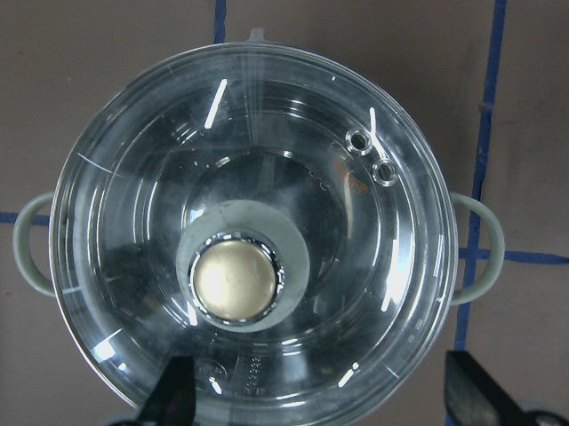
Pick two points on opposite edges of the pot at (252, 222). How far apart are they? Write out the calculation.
Physical size ≈ 23.3 cm
Edge pixels: (106, 105), (400, 384)
Size in pixels = √((400 − 106)² + (384 − 105)²) = 405 px
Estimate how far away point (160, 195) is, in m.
0.287
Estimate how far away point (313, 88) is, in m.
0.242
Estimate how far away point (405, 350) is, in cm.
25.3
